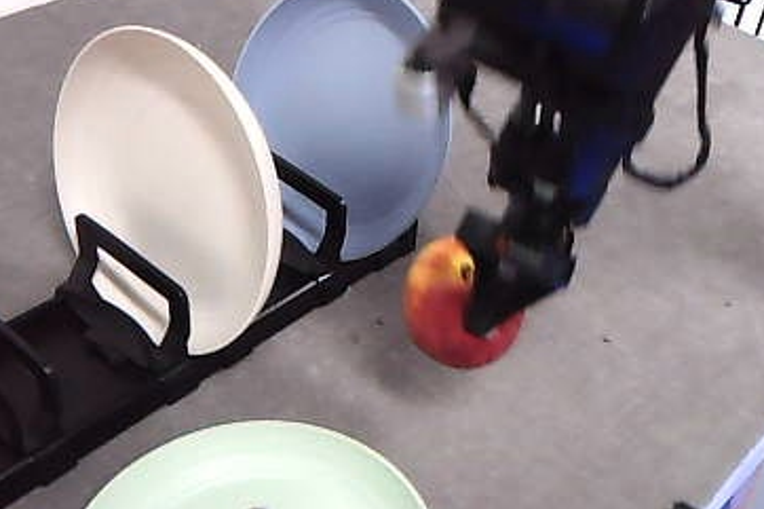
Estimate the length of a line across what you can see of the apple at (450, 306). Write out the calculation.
Physical span ≈ 7.8 cm
Edges: (413, 264), (495, 358)
Span in pixels = √((495 - 413)² + (358 - 264)²) = 125 px
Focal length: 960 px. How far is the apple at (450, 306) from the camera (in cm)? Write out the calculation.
Distance = focal length · physical span / span in pixels = 960 · 7.8 / 125 = 59.9 cm
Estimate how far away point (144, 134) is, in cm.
61.5
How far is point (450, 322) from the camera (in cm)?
57.4
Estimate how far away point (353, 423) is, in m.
0.624
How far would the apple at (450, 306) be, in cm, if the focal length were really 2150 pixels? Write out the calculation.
Distance = focal length · physical span / span in pixels = 2150 · 7.8 / 125 = 134.2 cm
